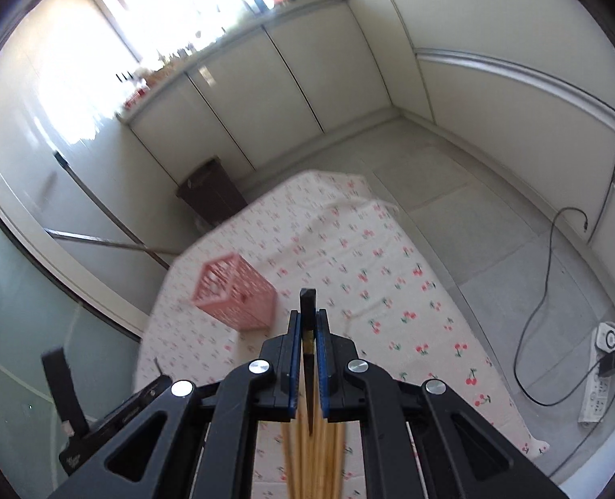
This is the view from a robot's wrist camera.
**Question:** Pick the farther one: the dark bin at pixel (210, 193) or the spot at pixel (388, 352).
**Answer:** the dark bin at pixel (210, 193)

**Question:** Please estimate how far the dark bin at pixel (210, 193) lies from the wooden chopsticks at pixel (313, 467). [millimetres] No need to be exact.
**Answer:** 1017 millimeters

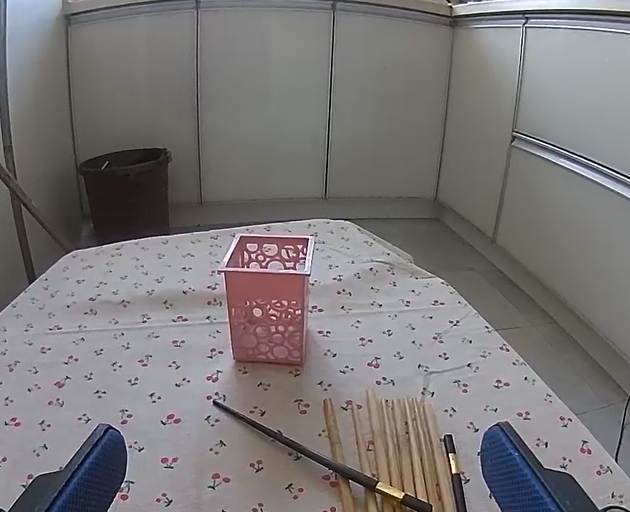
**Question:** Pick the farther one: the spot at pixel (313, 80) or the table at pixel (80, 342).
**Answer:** the spot at pixel (313, 80)

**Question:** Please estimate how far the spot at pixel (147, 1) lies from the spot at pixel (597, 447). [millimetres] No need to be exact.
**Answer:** 1397 millimeters

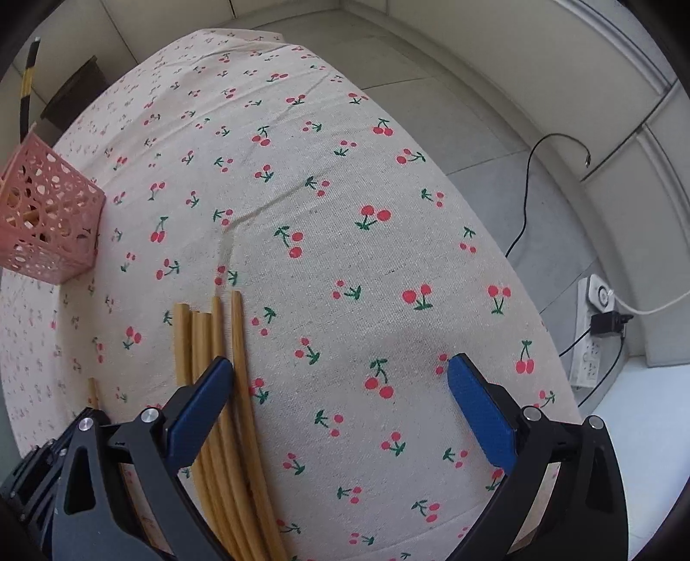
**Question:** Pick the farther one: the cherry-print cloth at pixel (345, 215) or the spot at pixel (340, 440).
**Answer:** the cherry-print cloth at pixel (345, 215)

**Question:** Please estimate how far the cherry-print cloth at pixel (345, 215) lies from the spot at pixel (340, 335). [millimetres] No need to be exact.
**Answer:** 58 millimeters

